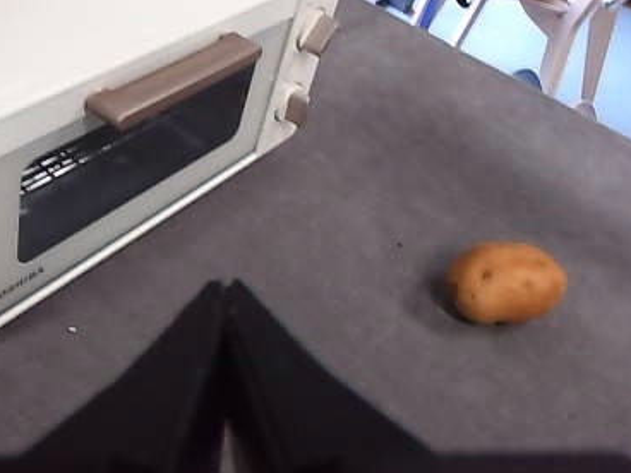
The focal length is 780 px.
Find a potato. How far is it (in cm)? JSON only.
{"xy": [506, 281], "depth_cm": 59.2}
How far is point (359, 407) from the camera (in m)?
0.088
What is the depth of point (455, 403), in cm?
55.8
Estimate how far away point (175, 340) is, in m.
0.106
